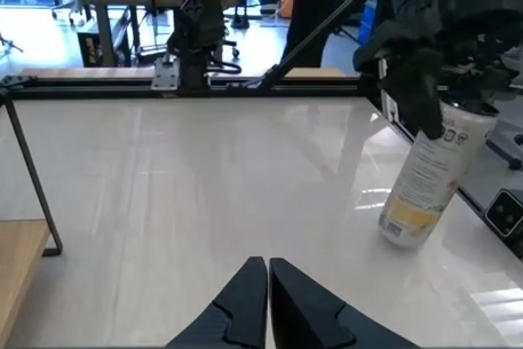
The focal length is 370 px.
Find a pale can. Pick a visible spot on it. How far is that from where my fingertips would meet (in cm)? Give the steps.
Where the fingertips would meet: pixel (266, 274), depth ≈ 11.0 cm
Pale can: pixel (441, 158), depth ≈ 36.7 cm
Ahead = object depth - fingertip depth = 36.7 - 11.0 = 25.7 cm
Right of the fingertips ≈ 19.8 cm
Down from the fingertips ≈ -7.0 cm
Distance = sqrt(ahead^2 + right^2 + down^2) = sqrt(25.7^2 + 19.8^2 + (-7.0)^2) = 33.2 cm
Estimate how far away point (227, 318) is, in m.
0.07
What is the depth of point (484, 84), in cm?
35.7
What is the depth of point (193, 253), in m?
0.42
